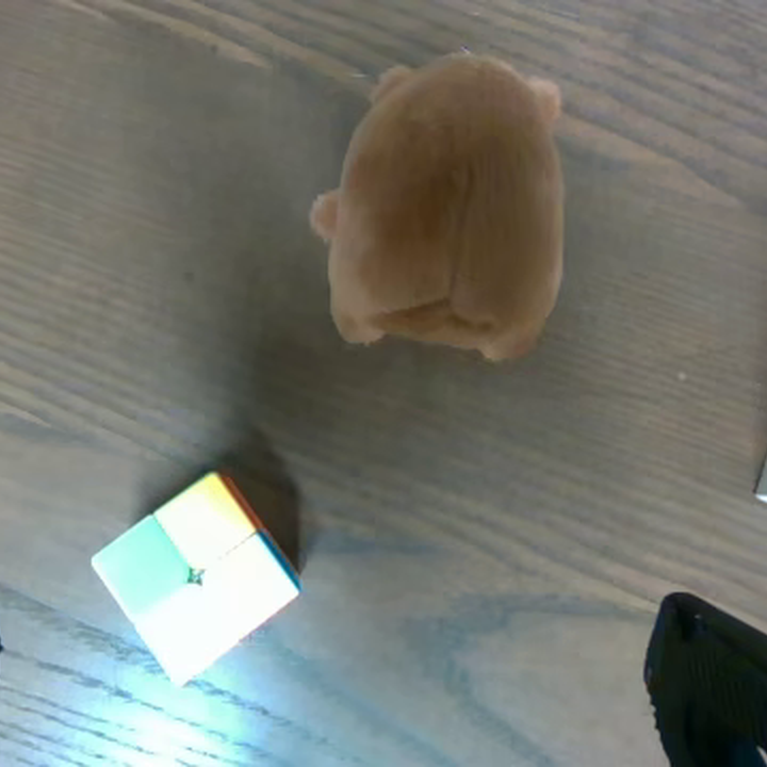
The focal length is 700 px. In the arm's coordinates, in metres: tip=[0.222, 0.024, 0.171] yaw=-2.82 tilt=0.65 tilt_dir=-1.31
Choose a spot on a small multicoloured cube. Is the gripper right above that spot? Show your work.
Small multicoloured cube: at (194, 572)
Spot straight below the gripper: (289, 567)
Offset right in the image ≈ -0.031 m
Offset up in the image ≈ -0.001 m
Image right, in the arm's axes = (cos(yaw), sin(yaw)) = (cos(-2.82), sin(-2.82)) = (-0.949, -0.316)
Image up, in the arm's axes = (-sin(yaw), cos(yaw)) = (0.316, -0.949)
Move = offset right × image right + offset up × image up = -0.031 × (-0.949, -0.316) + (-0.001) × (0.316, -0.949) = (0.029, 0.011) m
Goal = tip + move = (0.222, 0.024) + (0.029, 0.011) = (0.251, 0.035) m
Length of the move = √(0.029² + 0.011²) = 0.031 m
Lined up (within 0.02 m)? 0.031 ≥ 0.02, so no
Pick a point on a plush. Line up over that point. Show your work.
Plush: at (437, 222)
Spot straight below the gripper: (289, 567)
Offset right in the image ≈ 0.045 m
Offset up in the image ≈ 0.109 m
Image right, in the arm's axes = (cos(yaw), sin(yaw)) = (cos(-2.82), sin(-2.82)) = (-0.949, -0.316)
Image up, in the arm's axes = (-sin(yaw), cos(yaw)) = (0.316, -0.949)
Move = offset right × image right + offset up × image up = 0.045 × (-0.949, -0.316) + 0.109 × (0.316, -0.949) = (-0.008, -0.118) m
Goal = tip + move = (0.222, 0.024) + (-0.008, -0.118) = (0.214, -0.094) m
Length of the move = √((-0.008)² + (-0.118)²) = 0.118 m
Lined up already (within 0.02 m)? 0.118 ≥ 0.02, so no
